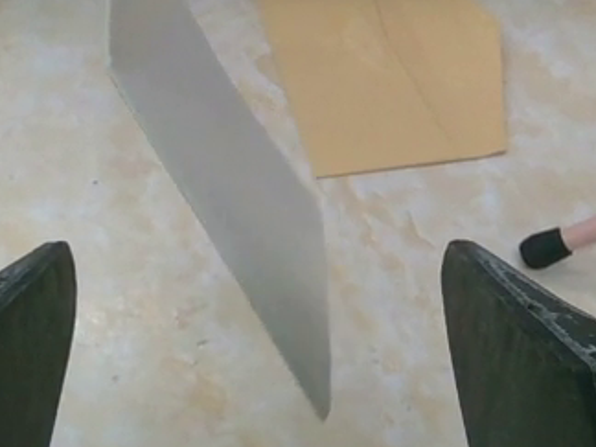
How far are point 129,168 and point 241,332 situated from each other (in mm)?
120

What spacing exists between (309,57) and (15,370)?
0.442 metres

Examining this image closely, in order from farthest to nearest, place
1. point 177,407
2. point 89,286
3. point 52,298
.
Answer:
point 89,286 → point 177,407 → point 52,298

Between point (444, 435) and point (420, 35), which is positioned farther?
point (420, 35)

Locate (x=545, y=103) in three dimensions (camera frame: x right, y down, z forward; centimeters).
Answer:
(16.9, -8.3, 54.3)

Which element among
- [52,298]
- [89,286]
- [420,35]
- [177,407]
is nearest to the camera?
[52,298]

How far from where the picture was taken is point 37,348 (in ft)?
0.408

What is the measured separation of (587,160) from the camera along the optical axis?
0.520 metres

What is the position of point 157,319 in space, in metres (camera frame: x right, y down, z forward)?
(-0.072, 0.048, 0.411)

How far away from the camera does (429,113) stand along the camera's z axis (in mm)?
519

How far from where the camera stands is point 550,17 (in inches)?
23.53

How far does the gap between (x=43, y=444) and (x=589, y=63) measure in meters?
0.532

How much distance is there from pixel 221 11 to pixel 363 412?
11.51 inches

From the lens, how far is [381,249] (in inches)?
17.93

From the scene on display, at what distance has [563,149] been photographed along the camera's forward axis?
0.520 metres

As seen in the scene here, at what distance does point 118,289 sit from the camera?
1.369 ft

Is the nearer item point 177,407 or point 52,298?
point 52,298

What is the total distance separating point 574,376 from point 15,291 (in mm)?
75

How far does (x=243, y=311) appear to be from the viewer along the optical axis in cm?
42.1

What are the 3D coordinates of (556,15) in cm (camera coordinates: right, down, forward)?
(19.7, -15.9, 59.9)

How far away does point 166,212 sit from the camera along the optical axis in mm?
447

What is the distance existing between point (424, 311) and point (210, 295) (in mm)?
115

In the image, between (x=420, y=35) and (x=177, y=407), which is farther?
(x=420, y=35)
